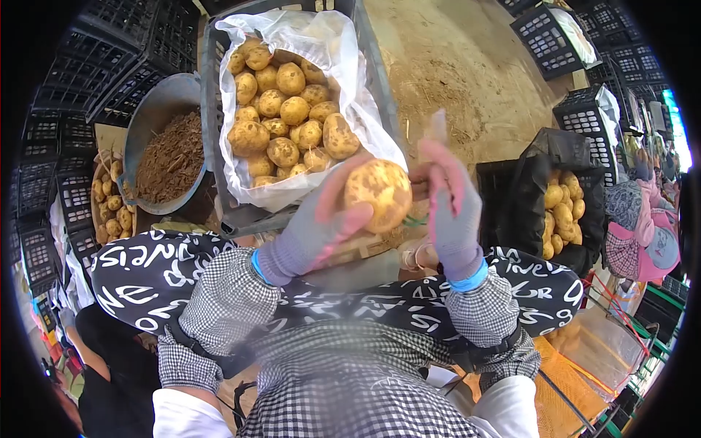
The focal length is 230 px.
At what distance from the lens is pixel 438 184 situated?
233 mm

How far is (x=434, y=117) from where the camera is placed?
0.620 m

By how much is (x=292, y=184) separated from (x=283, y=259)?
0.511ft

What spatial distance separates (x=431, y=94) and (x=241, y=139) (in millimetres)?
578

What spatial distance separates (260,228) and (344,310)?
0.198m

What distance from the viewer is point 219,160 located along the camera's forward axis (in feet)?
1.141

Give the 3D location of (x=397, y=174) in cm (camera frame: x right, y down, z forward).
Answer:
(4.2, -4.9, 22.0)

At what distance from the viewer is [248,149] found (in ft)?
1.313

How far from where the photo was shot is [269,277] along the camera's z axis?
0.227m

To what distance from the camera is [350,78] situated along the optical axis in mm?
331

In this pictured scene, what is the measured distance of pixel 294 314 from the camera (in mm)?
332

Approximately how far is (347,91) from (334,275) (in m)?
0.369

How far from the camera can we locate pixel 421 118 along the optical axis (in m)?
0.617

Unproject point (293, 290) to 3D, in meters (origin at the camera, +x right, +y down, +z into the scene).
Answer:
(-0.109, 0.119, 0.379)

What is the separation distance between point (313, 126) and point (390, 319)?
38.5cm

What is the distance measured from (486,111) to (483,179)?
0.254 m

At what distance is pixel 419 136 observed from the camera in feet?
2.034

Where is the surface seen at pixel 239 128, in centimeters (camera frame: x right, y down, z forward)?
(-22.2, -18.3, 36.5)
